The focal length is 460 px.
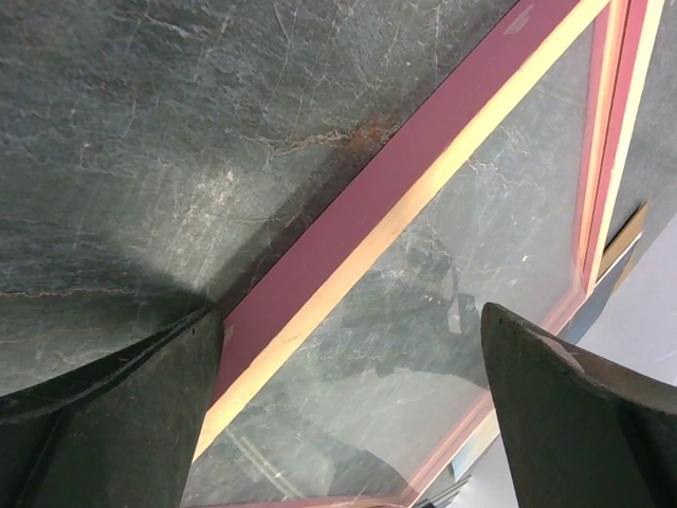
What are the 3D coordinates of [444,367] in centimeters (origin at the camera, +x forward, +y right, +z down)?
(35.9, 8.4, 9.0)

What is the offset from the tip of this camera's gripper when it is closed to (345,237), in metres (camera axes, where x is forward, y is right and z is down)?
(0.003, 0.000, -0.025)

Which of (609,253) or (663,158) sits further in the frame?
(609,253)

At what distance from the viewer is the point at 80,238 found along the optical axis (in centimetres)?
10.8

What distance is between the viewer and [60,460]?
7.0cm

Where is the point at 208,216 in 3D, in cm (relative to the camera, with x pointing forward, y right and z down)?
(12.8, -3.6, -1.0)

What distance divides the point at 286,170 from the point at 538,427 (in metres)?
0.095

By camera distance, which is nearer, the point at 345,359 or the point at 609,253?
the point at 345,359

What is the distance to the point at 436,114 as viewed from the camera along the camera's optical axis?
0.519 feet

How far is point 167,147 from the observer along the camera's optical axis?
4.30 inches

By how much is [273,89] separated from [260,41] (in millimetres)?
12

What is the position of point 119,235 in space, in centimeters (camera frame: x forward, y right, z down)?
(11.4, -5.4, -0.5)

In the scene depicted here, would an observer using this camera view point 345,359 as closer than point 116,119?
No

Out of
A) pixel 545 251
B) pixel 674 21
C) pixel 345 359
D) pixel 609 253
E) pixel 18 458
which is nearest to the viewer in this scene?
pixel 18 458

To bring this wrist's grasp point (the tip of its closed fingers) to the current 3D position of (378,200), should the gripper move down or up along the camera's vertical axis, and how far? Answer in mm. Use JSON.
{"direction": "up", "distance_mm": 37}

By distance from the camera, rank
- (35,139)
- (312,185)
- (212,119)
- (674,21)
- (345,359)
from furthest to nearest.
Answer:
(674,21)
(345,359)
(312,185)
(212,119)
(35,139)

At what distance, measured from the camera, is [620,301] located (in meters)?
0.844

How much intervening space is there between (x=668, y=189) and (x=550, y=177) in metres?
0.449

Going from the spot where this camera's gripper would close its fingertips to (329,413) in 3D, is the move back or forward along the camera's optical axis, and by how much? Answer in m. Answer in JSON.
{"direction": "forward", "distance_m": 0.109}

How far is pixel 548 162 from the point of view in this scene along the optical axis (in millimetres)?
267

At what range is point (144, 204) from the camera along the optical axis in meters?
0.113

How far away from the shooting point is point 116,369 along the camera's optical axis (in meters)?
0.092

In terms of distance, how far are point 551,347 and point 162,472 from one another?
93mm

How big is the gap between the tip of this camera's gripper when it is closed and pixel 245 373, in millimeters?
38

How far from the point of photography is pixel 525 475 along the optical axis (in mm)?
107

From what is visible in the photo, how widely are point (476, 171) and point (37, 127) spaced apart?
176 mm
